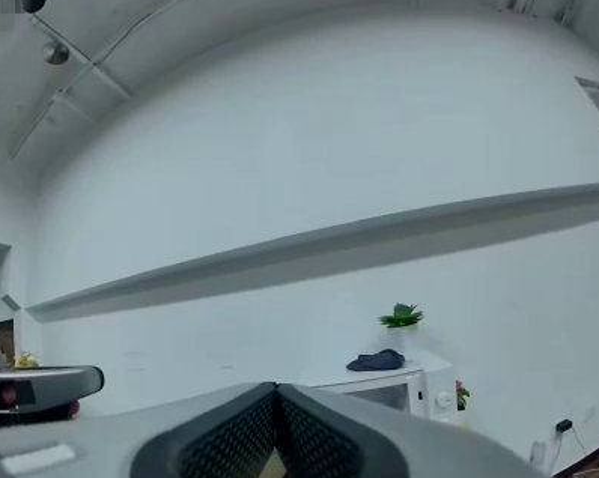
* **sensor-to-microwave at <395, 384> distance:** 0.50 m
* **viewer distance to point <348, 326>:** 0.85 m
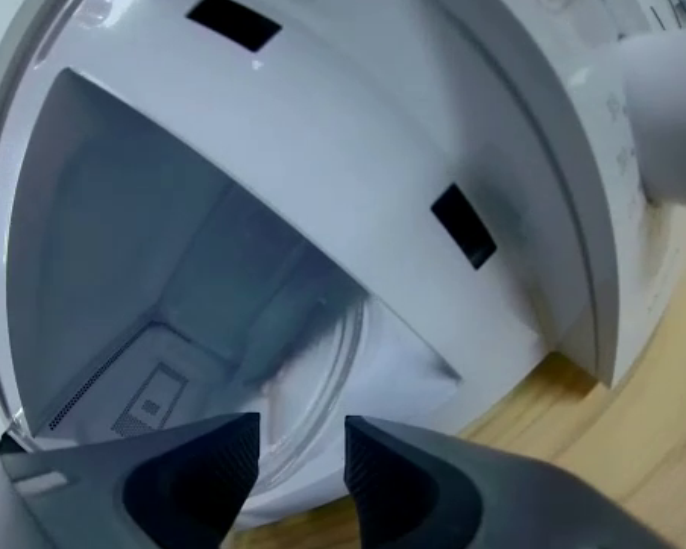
* **sensor-to-point <163, 405> distance:** 0.23 m
* **viewer distance to point <465, 184>:** 0.06 m
